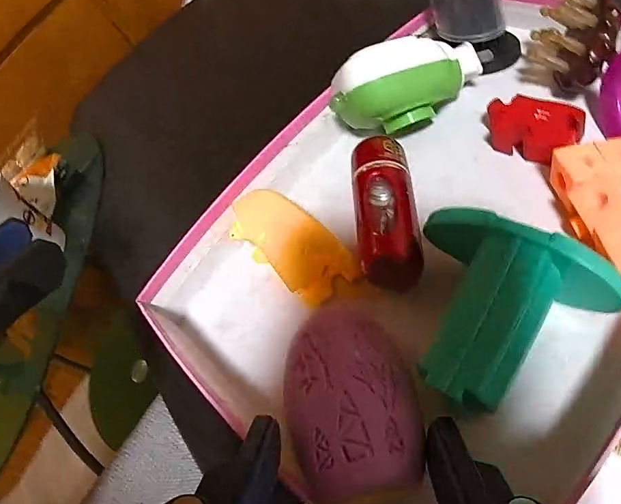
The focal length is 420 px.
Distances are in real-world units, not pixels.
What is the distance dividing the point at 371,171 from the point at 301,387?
9.8 centimetres

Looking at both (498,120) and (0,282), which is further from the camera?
(498,120)

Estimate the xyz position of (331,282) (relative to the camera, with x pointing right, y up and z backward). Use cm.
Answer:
(0.9, -1.3, -17.6)

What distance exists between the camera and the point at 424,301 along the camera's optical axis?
0.521 feet

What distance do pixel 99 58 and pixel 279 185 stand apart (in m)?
0.641

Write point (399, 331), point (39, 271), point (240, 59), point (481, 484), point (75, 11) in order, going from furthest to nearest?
point (75, 11) → point (240, 59) → point (399, 331) → point (39, 271) → point (481, 484)

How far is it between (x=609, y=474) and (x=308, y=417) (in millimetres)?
101

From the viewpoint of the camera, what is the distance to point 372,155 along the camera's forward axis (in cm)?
17.8

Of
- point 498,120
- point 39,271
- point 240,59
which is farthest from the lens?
point 240,59

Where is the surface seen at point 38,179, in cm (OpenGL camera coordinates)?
(-29.2, 8.9, -38.0)

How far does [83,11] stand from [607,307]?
2.663 ft

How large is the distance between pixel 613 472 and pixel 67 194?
494 mm

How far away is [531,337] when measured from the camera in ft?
0.360

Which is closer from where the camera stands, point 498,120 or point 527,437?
point 527,437

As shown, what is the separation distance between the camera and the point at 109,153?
0.397 metres

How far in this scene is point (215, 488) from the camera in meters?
0.077

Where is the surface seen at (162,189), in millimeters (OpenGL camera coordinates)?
(-112, 49, -303)

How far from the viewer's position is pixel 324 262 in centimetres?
16.9

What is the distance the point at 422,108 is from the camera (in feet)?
0.634

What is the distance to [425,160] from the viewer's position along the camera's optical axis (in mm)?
200

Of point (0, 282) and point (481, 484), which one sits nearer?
point (481, 484)

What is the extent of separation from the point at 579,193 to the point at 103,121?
510mm

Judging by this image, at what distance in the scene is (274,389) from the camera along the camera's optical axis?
16.6cm
